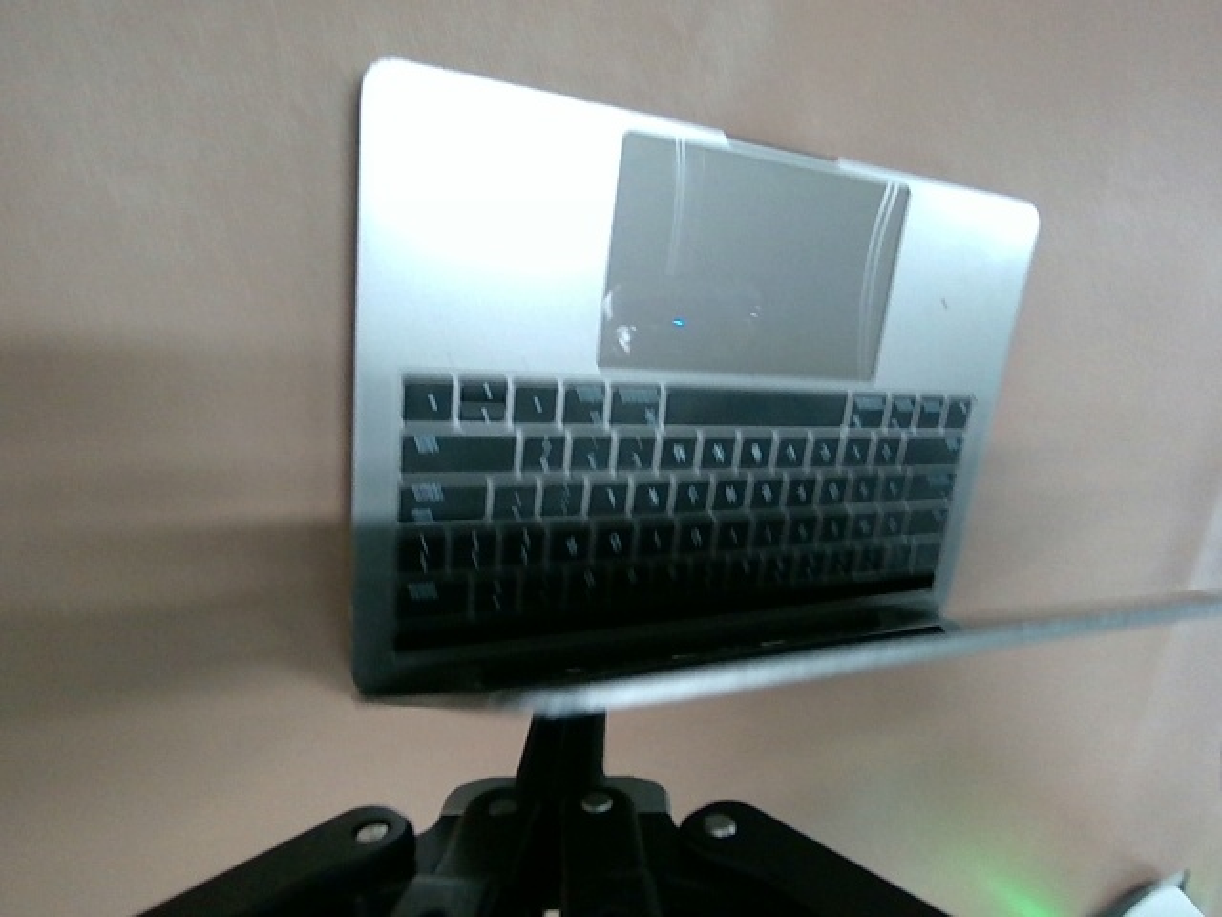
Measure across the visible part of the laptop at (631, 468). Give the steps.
Physical size ≈ 22.5 cm
Opposite edges: (585, 682), (706, 128)
Apparent size = √((706 - 585)² + (682 - 128)²) = 567 px
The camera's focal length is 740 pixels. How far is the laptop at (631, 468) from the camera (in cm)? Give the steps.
Distance = focal length · physical size / apparent size = 740 · 22.5 / 567 = 29.4 cm
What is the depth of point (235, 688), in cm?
25.9
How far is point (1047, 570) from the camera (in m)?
0.451
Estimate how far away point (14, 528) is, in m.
0.217
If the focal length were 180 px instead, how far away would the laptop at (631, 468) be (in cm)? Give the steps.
Distance = focal length · physical size / apparent size = 180 · 22.5 / 567 = 7.1 cm
